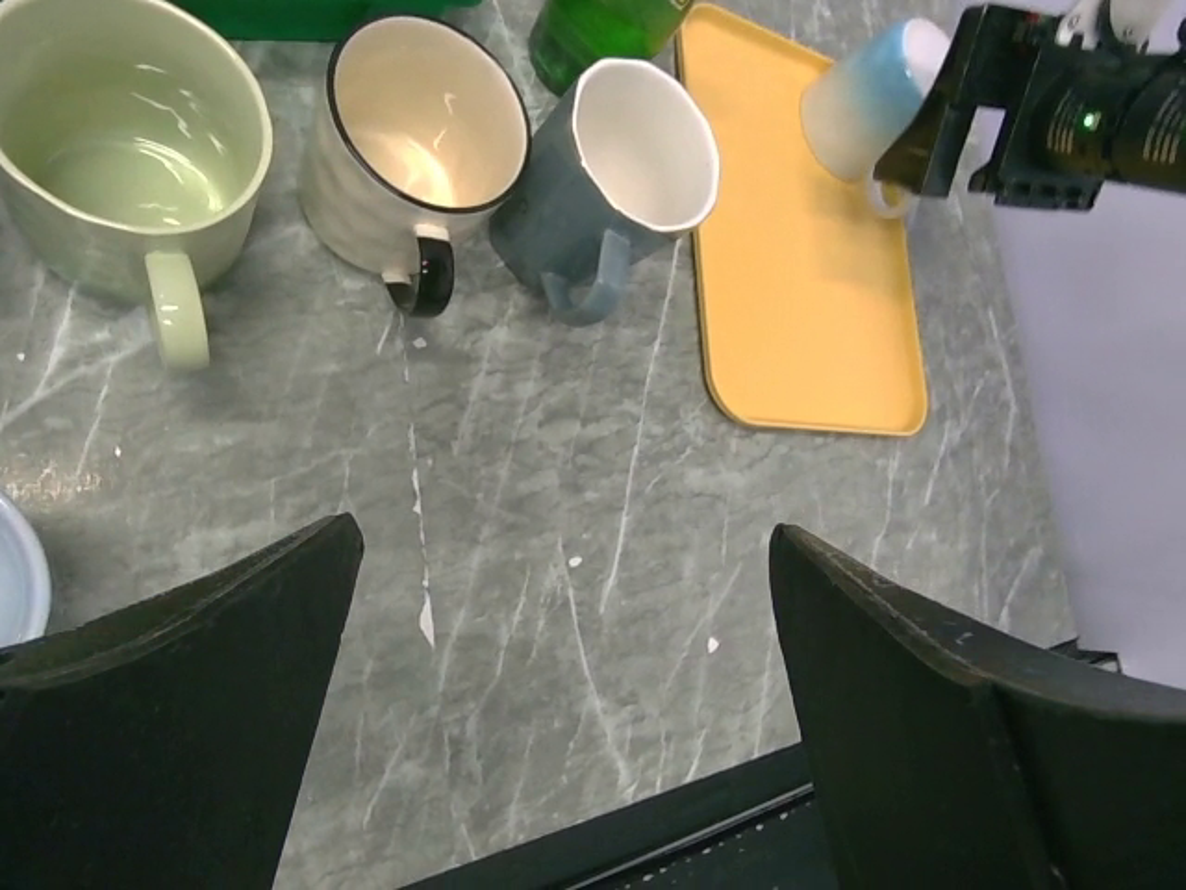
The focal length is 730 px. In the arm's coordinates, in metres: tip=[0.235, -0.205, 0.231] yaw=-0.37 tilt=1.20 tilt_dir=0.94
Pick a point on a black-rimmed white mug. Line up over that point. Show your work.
Black-rimmed white mug: at (421, 128)
Spot straight below the gripper: (315, 583)
Error right in the picture ≈ 0.020 m
Error up in the picture ≈ 0.227 m
Picture right, in the arm's axes = (cos(yaw), sin(yaw)) = (cos(-0.37), sin(-0.37)) = (0.932, -0.362)
Picture up, in the arm's axes = (-sin(yaw), cos(yaw)) = (0.362, 0.932)
Move = error right * picture right + error up * picture up = 0.020 * (0.932, -0.362) + 0.227 * (0.362, 0.932) = (0.101, 0.204) m
Goal = tip + move = (0.235, -0.205) + (0.101, 0.204) = (0.336, -0.001) m
Length of the move = sqrt(0.101^2 + 0.204^2) = 0.228 m
Lined up before moving (within 0.02 m)? 0.228 >= 0.02, so no
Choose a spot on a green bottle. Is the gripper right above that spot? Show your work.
Green bottle: at (579, 32)
Spot straight below the gripper: (315, 583)
Error right in the picture ≈ 0.096 m
Error up in the picture ≈ 0.303 m
Picture right, in the arm's axes = (cos(yaw), sin(yaw)) = (cos(-0.37), sin(-0.37)) = (0.932, -0.362)
Picture up, in the arm's axes = (-sin(yaw), cos(yaw)) = (0.362, 0.932)
Move = error right * picture right + error up * picture up = 0.096 * (0.932, -0.362) + 0.303 * (0.362, 0.932) = (0.199, 0.248) m
Goal = tip + move = (0.235, -0.205) + (0.199, 0.248) = (0.434, 0.043) m
Length of the move = sqrt(0.199^2 + 0.248^2) = 0.318 m
Lined up (within 0.02 m)? 0.318 >= 0.02, so no
